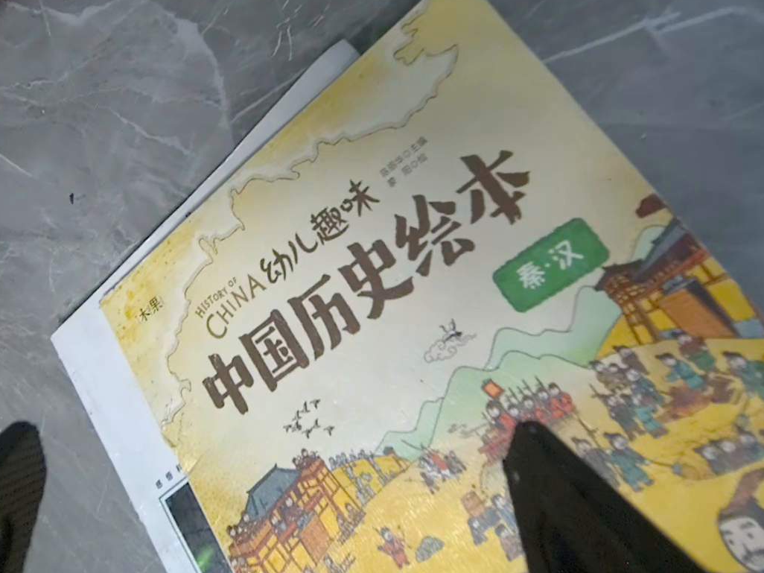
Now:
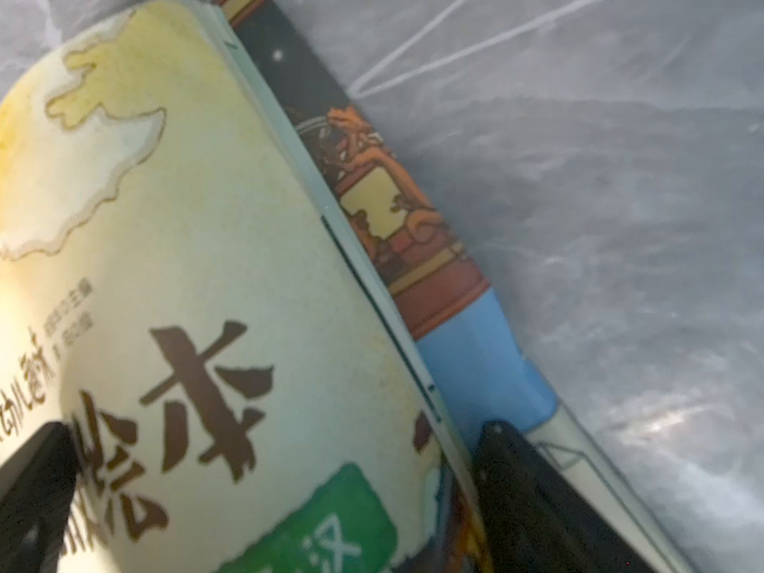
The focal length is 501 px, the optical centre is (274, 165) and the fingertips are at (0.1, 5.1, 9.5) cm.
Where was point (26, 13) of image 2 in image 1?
[202, 66]
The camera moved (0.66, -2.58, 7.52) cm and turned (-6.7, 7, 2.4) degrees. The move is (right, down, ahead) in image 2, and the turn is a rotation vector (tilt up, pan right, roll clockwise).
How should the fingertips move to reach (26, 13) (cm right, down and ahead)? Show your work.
Same point in image 1: (202, 66)
Lens distortion: small
With the camera's turn undone = (202, 66) rotated by (6.7, -7, -2.4) degrees = (129, 4)
Disparity in x = 129 - 26 = 103 px
Pixels from centre = 129 - 274 = -145 px
Depth = (focal length * move right - pixels from centre * move ahead) / disparity = (501 * 0.66 - (-145) * 7.52) / 103 = (330.66 - (-1090.4)) / 103 = 1421.06 / 103 = 13.8 cm
Right of the camera: about -6.8 cm
Down from the camera: about -3.9 cm
From the fingertips = (right, down, depth) - fingertips = (-6.8, -3.9, 13.8) - (0.1, 5.1, 9.5) = (-6.9, -9.0, 4.3) cm
Between the fingers? no
